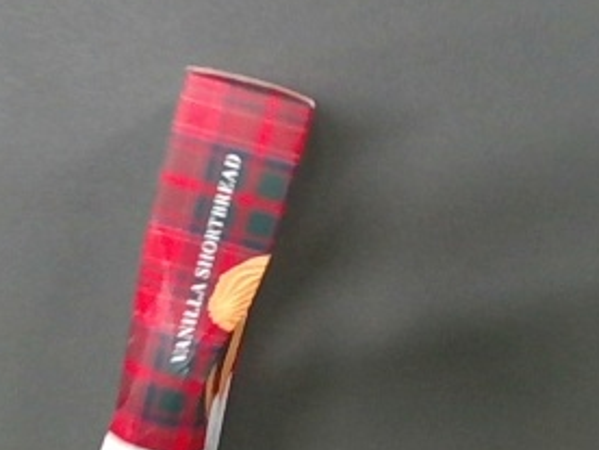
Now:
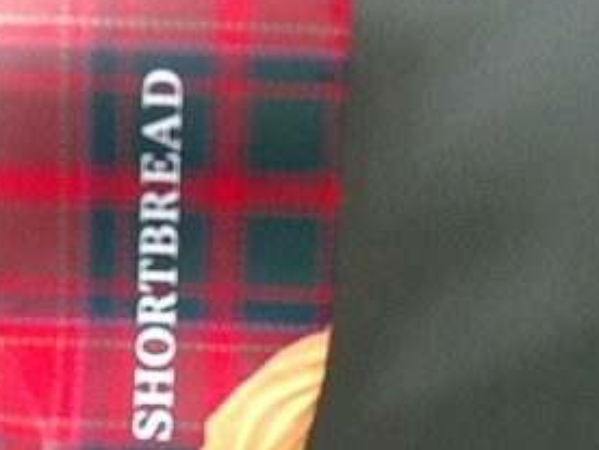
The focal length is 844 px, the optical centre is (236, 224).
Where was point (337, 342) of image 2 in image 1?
[292, 281]
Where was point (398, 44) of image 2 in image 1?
[349, 131]
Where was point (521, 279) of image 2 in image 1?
[393, 263]
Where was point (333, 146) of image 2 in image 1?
[299, 197]
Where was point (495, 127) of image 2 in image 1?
[392, 182]
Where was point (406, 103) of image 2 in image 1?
[348, 162]
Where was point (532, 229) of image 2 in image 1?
[403, 238]
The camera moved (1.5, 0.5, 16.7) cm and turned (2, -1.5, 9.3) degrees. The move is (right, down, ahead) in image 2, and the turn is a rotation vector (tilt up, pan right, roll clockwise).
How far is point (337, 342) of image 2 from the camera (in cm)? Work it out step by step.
In image 1: (292, 281)
Lens distortion: small
Corrected for the turn = (292, 281) rotated by (-2, 1.5, -9.3) degrees = (325, 299)
Disparity in y = 299 − 342 = -43 px
Pixels from centre = 299 − 224 = 75 px
Depth = (focal length × move down − pixels from centre × move ahead) ÷ disparity = (844 × 0.5 − 75 × 16.7) ÷ (-43) = (422 − 1252.5) ÷ (-43) = -830.5 ÷ (-43) = 19.3 cm
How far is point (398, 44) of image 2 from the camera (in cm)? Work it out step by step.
In image 1: (349, 131)
Lens distortion: small
Corrected for the turn = (349, 131) rotated by (-2, 1.5, -9.3) degrees = (357, 142)
Disparity in y = 142 − 44 = 98 px
Pixels from centre = 142 − 224 = -82 px
Depth = (focal length × move down − pixels from centre × move ahead) ÷ disparity = (844 × 0.5 − (-82) × 16.7) ÷ 98 = (422 − (-1369.4)) ÷ 98 = 1791.4 ÷ 98 = 18.3 cm
